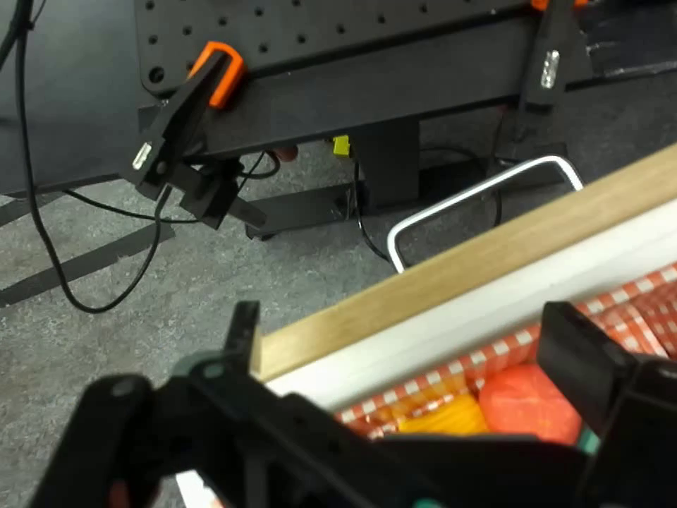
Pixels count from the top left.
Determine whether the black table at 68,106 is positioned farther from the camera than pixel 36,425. No
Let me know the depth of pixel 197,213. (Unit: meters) 0.380 meters
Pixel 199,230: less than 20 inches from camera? No
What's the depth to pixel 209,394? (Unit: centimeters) 10.6 centimeters
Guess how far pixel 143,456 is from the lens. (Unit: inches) 4.0 inches
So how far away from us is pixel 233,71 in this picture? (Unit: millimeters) 303 millimeters
